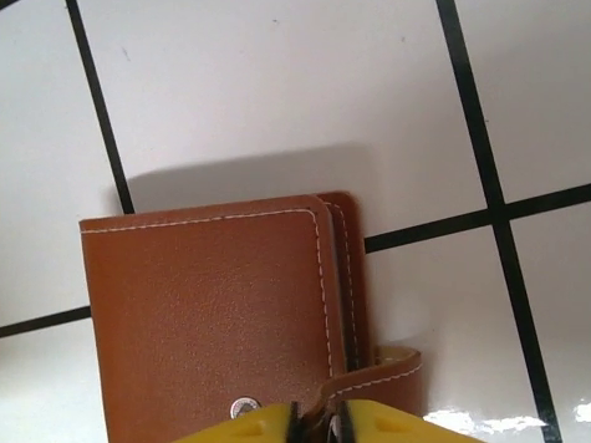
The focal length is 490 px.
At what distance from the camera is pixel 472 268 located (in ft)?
0.381

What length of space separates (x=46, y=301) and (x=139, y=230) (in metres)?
0.060

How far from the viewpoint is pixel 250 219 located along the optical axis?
11.6 cm

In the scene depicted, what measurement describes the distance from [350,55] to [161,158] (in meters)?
0.060

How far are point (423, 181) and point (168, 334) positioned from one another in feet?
0.246

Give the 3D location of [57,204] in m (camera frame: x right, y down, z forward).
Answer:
(-0.075, -0.005, 0.157)

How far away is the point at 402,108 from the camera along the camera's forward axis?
11.9 cm

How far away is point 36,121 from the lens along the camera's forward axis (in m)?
0.157

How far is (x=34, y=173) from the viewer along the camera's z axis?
15.9 centimetres

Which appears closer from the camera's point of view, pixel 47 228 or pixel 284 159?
pixel 284 159

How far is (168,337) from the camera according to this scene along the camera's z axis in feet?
0.415

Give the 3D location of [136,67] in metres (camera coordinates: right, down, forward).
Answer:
(-0.045, -0.044, 0.143)

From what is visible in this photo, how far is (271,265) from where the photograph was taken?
0.376ft

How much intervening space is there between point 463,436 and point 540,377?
0.052 m

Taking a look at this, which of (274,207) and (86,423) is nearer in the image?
(274,207)

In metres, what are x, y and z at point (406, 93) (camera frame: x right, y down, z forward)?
(0.027, -0.030, 0.118)

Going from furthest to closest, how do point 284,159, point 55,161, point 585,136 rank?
1. point 55,161
2. point 284,159
3. point 585,136

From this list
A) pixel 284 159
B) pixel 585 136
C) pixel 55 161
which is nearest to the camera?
pixel 585 136

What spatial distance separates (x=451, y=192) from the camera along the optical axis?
0.117 meters

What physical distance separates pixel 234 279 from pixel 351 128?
0.047m

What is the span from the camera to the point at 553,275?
11.0cm

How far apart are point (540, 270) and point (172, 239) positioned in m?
0.088

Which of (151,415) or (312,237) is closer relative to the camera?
(312,237)
